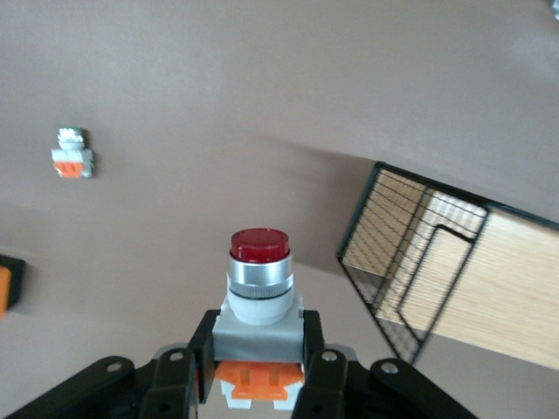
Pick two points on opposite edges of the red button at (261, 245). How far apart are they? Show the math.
Physical size ≈ 2.3 cm
Edges: (231, 245), (288, 245)
Size in the image = 288 - 231 = 57 px
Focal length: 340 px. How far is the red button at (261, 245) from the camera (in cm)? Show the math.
Distance from the camera = focal length × physical size / size in the image = 340 × 2.3 / 57 = 13.7 cm
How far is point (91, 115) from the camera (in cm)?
44.5
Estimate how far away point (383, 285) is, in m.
0.365
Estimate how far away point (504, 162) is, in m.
0.494
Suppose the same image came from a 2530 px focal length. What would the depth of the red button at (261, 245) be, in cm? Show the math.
Distance from the camera = focal length × physical size / size in the image = 2530 × 2.3 / 57 = 102.1 cm
